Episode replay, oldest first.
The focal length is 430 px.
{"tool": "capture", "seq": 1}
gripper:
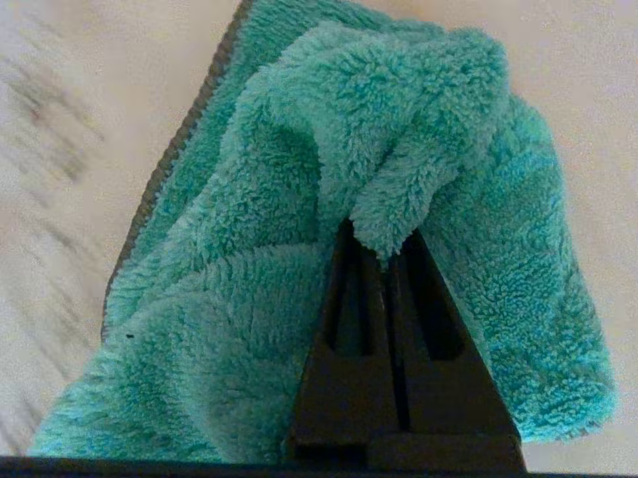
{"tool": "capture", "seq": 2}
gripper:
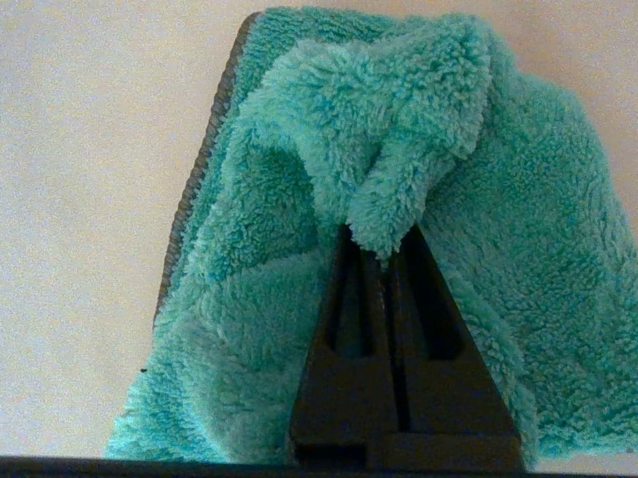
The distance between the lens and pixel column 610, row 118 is 130 mm.
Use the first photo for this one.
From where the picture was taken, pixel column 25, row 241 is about 168 mm away.
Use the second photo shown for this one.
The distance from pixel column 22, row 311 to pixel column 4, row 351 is 20 mm.
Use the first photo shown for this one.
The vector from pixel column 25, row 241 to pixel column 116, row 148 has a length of 49 mm.
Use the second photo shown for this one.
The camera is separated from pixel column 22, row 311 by 176 mm.
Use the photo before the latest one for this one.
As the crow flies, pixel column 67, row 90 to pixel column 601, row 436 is 248 mm.
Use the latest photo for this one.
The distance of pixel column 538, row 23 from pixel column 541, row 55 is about 10 mm.
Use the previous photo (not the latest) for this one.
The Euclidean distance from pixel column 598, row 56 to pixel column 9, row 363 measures 261 mm.
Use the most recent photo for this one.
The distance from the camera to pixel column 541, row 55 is 135 mm.
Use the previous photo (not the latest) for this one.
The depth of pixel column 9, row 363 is 164 mm.
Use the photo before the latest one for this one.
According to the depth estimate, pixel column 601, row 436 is 160 mm from the camera.
